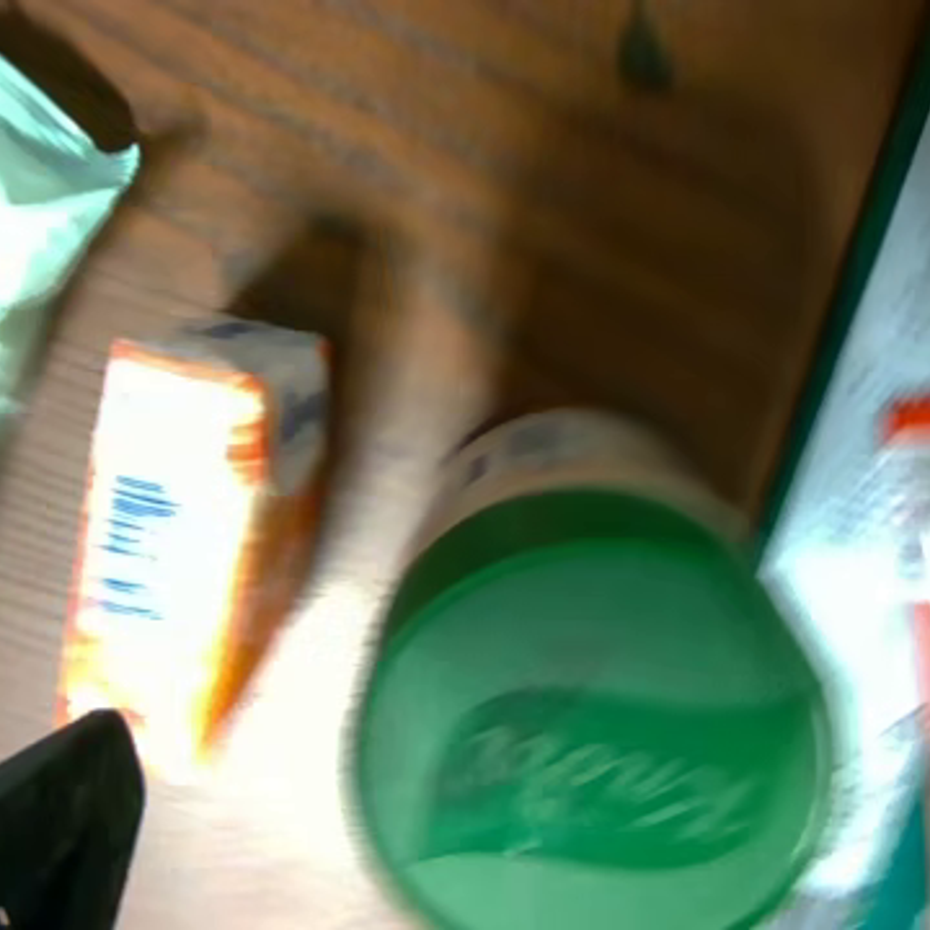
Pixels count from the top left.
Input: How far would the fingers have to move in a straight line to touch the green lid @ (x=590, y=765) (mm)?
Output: 10mm.
